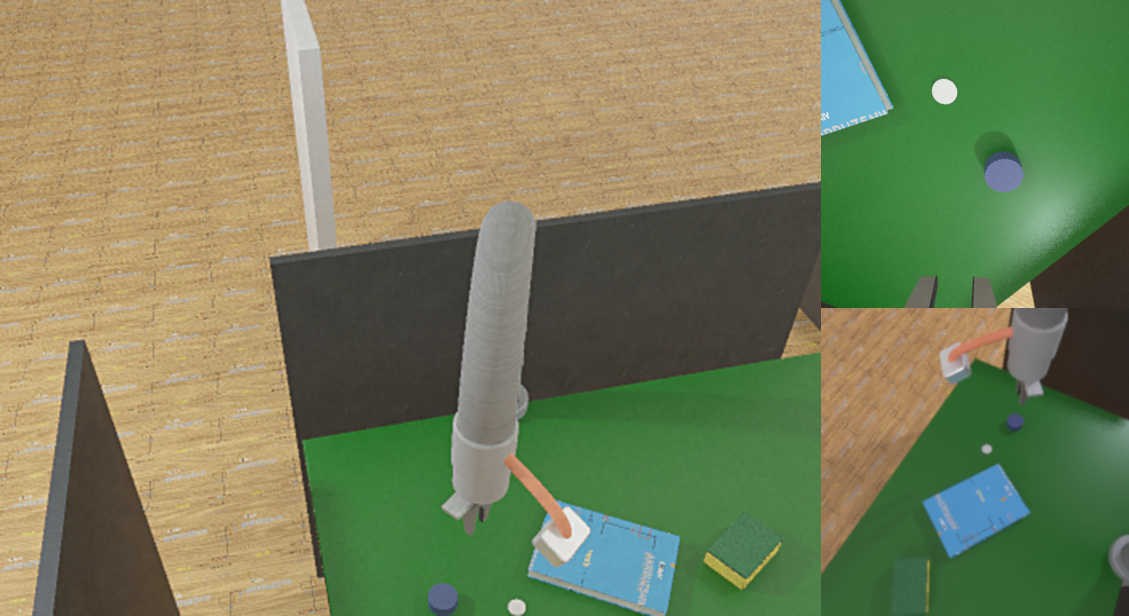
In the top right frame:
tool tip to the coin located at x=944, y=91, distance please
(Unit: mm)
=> 159
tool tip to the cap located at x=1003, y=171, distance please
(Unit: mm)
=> 138
